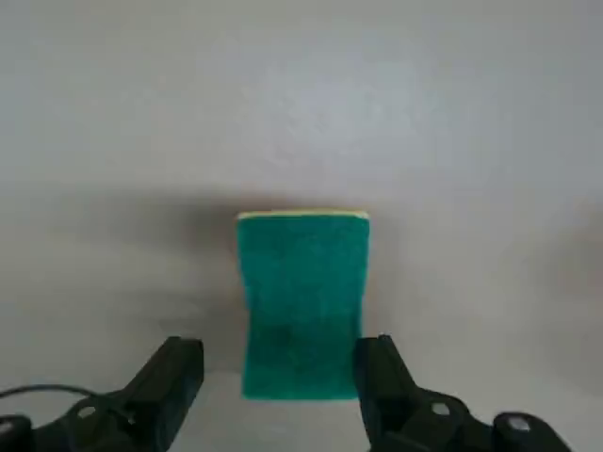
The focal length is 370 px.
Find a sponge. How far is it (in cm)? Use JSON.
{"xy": [302, 258], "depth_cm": 18.6}
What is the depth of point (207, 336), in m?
0.221
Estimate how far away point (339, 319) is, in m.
0.193
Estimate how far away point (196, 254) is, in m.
0.212
